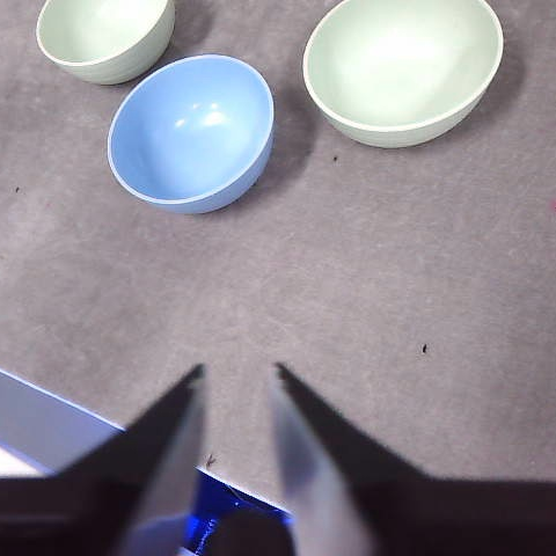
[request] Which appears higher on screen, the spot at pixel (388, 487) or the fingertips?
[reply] The fingertips are higher in the camera image.
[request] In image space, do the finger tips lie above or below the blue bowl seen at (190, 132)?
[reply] The finger tips appear below the blue bowl seen at (190, 132) in the image.
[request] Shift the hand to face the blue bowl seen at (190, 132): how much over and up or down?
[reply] The move is 4.3 cm to the left and 2.4 cm up.
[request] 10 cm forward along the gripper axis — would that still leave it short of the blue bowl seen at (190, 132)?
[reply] Yes
